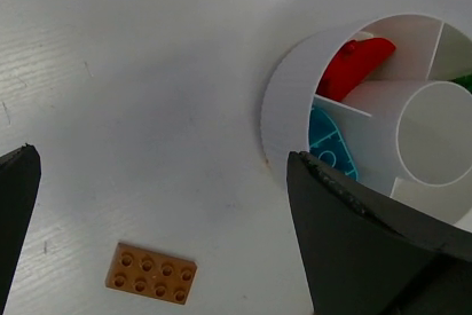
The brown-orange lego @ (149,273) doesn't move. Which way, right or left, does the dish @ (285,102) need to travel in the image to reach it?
Left
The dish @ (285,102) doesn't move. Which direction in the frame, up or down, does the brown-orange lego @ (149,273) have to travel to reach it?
Up
